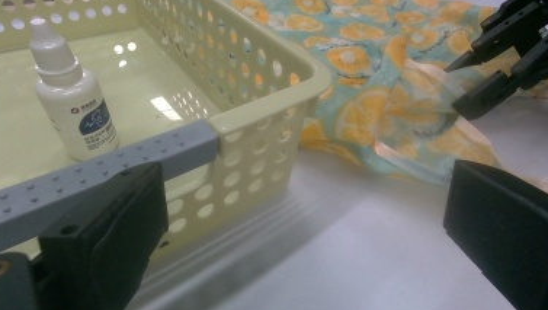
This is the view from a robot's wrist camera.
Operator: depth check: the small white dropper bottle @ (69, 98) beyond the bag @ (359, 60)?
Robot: no
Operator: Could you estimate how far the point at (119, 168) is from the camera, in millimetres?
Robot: approx. 90 mm
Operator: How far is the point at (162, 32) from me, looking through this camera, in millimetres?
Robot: approx. 292 mm
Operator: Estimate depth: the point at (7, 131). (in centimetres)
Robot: approx. 21.8 cm
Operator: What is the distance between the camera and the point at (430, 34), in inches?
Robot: approx. 14.8 in
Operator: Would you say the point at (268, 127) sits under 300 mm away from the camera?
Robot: yes
